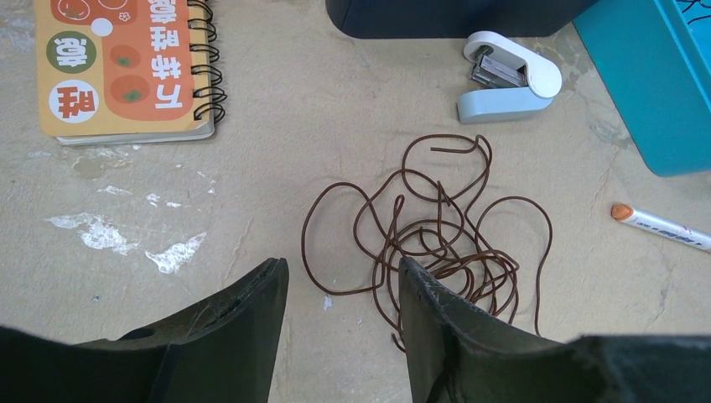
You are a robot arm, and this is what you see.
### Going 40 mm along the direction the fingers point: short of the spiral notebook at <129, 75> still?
yep

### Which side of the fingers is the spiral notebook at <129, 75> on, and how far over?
11.2 cm left

